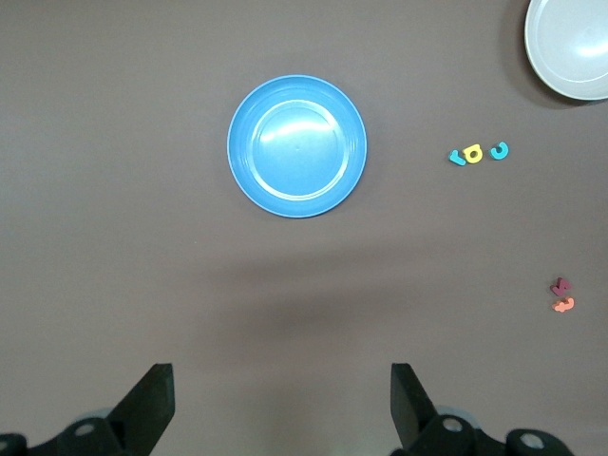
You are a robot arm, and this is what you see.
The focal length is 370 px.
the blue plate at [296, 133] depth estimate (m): 0.54
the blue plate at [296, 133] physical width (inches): 8
